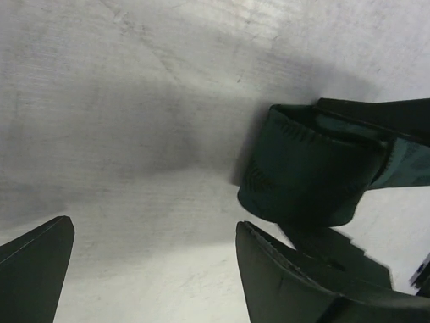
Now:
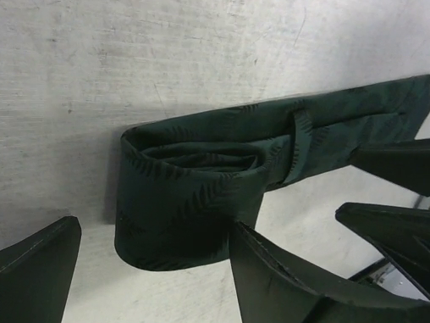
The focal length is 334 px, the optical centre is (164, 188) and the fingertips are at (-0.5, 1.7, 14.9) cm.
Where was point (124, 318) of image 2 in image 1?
[210, 273]
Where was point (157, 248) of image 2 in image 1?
[283, 203]
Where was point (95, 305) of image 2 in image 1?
[196, 254]
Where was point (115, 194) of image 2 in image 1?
[248, 157]
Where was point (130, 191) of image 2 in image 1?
[272, 153]
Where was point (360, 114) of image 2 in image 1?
out of view
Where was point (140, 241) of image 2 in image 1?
[269, 194]
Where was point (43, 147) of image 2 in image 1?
[212, 106]
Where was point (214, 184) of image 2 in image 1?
[348, 155]
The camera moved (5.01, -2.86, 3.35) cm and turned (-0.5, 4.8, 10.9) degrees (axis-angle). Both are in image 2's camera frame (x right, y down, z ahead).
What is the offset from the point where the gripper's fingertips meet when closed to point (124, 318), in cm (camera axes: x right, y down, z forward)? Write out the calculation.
In image 1: (210, 273)
Lens distortion: small
With the camera's turn undone = (210, 273) rotated by (0.5, -4.8, -10.9) degrees = (197, 262)
Parallax in x = 197 - 124 = 73 px
Pixels from centre = 197 - 164 = 33 px
Depth = (focal length × move right - pixels from centre × move ahead) / parallax = (334 × 5.01 - 33 × 3.35) / 73 = (1673.34 - 110.55) / 73 = 1562.79 / 73 = 21.4 cm
Right of the camera = (x - centre x) × depth / focal length = (124 - 164) × 21.4 / 334 = -2.6 cm
Down from the camera = (y - centre y) × depth / focal length = (318 - 188) × 21.4 / 334 = 8.3 cm
From the fingertips = (right, down, depth) - fingertips = (-2.6, 8.3, 21.4) - (-0.5, 1.7, 14.9) = (-2.1, 6.6, 6.5) cm
If I closed now, would that point be between the fingertips? no
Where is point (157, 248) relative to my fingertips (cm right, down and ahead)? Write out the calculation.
In image 1: (283, 203)
Lens distortion: small
With the camera's turn undone = (283, 203) rotated by (0.5, -4.8, -10.9) degrees = (253, 180)
Parallax in x = 253 - 157 = 96 px
Pixels from centre = 253 - 164 = 89 px
Depth = (focal length × move right - pixels from centre × move ahead) / parallax = (334 × 5.01 - 89 × 3.35) / 96 = (1673.34 - 298.15) / 96 = 1375.19 / 96 = 14.3 cm
Right of the camera = (x - centre x) × depth / focal length = (157 - 164) × 14.3 / 334 = -0.3 cm
Down from the camera = (y - centre y) × depth / focal length = (248 - 188) × 14.3 / 334 = 2.6 cm
From the fingertips = (right, down, depth) - fingertips = (-0.3, 2.6, 14.3) - (-0.5, 1.7, 14.9) = (0.2, 0.9, -0.6) cm
If I closed now, would that point be between the fingertips? yes
